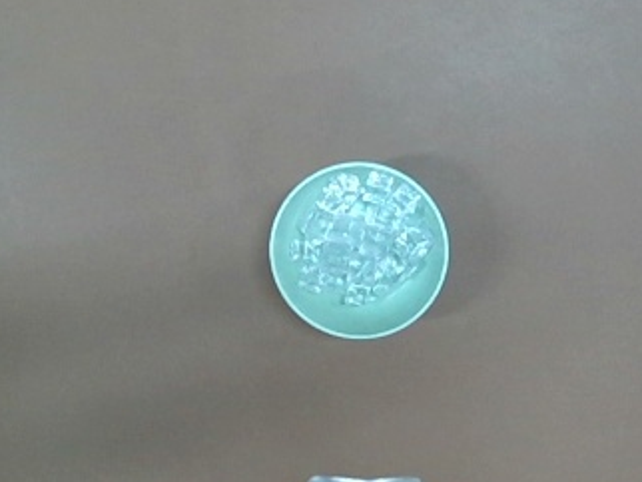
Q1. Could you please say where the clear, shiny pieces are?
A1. Inside the round bowl

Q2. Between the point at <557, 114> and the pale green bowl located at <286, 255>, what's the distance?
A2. 0.24 metres.

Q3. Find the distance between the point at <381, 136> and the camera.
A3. 0.62 metres.

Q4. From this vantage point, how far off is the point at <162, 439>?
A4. 0.68 metres.

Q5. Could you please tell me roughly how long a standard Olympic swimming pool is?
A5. A standard Olympic swimming pool is 50 metres long.

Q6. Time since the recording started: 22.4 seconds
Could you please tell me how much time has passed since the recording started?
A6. 22.4 seconds

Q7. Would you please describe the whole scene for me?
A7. A round, pale green container filled with clear, shiny chunks sits on a plain brownish surface, seen from above. A small part of something pale and shiny shows at the bottom edge of the photo. The rest of the surface looks empty.

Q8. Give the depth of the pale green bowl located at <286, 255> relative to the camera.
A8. 0.62 metres.

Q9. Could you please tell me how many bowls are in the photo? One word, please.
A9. One

